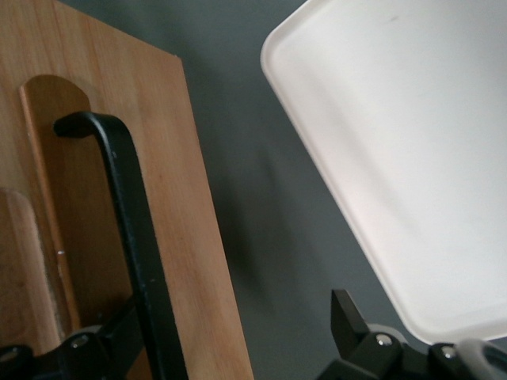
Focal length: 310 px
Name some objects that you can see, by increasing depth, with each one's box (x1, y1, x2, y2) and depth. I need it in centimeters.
- black metal handle: [54, 112, 188, 380], 10.6 cm
- wooden board: [0, 0, 253, 380], 17.3 cm
- white plastic tray: [261, 0, 507, 343], 30.1 cm

